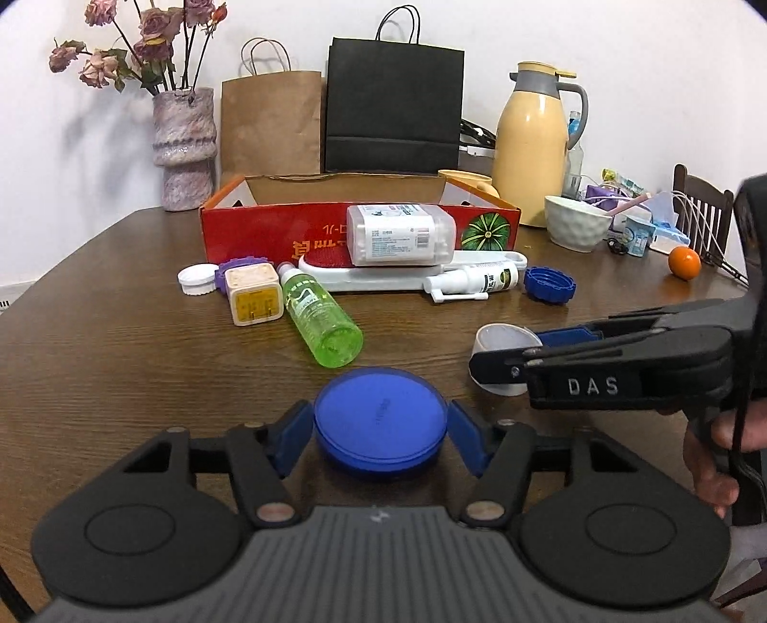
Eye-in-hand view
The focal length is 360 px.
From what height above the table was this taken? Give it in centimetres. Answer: The camera is at 13.9 cm.
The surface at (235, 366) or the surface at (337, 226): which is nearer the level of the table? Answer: It's the surface at (235, 366).
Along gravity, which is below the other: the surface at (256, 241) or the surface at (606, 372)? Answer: The surface at (256, 241) is lower.
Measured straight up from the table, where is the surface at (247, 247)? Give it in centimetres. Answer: It's 3.2 cm up.
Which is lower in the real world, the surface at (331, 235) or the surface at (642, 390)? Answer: It's the surface at (331, 235).
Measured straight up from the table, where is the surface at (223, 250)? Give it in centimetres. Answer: Its height is 3.1 cm.
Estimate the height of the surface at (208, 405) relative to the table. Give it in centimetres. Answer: It's 0.0 cm up.
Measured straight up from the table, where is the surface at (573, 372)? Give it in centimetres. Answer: Its height is 6.6 cm.
